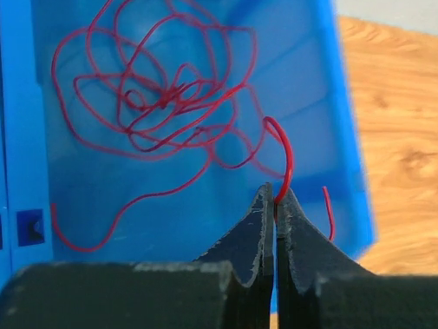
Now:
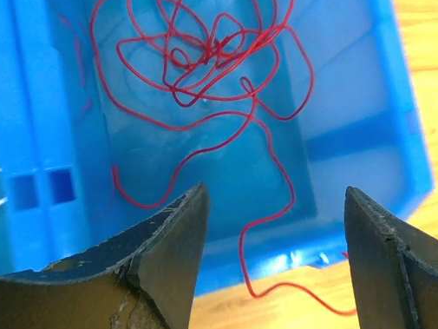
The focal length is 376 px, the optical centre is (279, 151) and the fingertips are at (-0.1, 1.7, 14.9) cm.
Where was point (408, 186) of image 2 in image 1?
[354, 238]
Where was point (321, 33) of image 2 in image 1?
[278, 92]
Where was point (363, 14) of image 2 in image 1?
[321, 82]
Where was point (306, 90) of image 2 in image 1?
[256, 142]
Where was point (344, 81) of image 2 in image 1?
[297, 138]
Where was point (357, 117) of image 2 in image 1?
[307, 172]
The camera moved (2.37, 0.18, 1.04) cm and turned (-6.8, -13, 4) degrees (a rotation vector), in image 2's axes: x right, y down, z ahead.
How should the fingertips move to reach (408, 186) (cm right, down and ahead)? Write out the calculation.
In image 1: (354, 238)
Lens distortion: small
Corrected for the turn = (354, 238) rotated by (6.8, 13, -4) degrees = (451, 188)
Parallax in x = 451 - 408 = 43 px
Pixels from centre = 451 - 279 = 172 px
Depth = (focal length × move right - pixels from centre × move ahead) / parallax = (376 × 2.37 - 172 × 1.04) / 43 = (891.12 - 178.88) / 43 = 712.24 / 43 = 16.6 cm
Right of the camera = (x - centre x) × depth / focal length = (408 - 279) × 16.6 / 376 = 5.7 cm
Down from the camera = (y - centre y) × depth / focal length = (186 - 151) × 16.6 / 376 = 1.5 cm
Offset = (right, down, depth) - fingertips = (5.7, 1.5, 16.6) - (-0.1, 1.7, 14.9) = (5.8, -0.2, 1.7) cm
Would closing now pinch that exact spot? no
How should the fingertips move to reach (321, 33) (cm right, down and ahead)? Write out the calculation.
In image 1: (278, 92)
Lens distortion: small
Corrected for the turn = (278, 92) rotated by (6.8, 13, -4) degrees = (360, 40)
Parallax in x = 360 - 321 = 39 px
Pixels from centre = 360 - 279 = 81 px
Depth = (focal length × move right - pixels from centre × move ahead) / parallax = (376 × 2.37 - 81 × 1.04) / 39 = (891.12 - 84.24) / 39 = 806.88 / 39 = 20.7 cm
Right of the camera = (x - centre x) × depth / focal length = (321 - 279) × 20.7 / 376 = 2.3 cm
Down from the camera = (y - centre y) × depth / focal length = (33 - 151) × 20.7 / 376 = -6.5 cm
Offset = (right, down, depth) - fingertips = (2.3, -6.5, 20.7) - (-0.1, 1.7, 14.9) = (2.4, -8.2, 5.8) cm
Would closing now pinch that exact spot? no
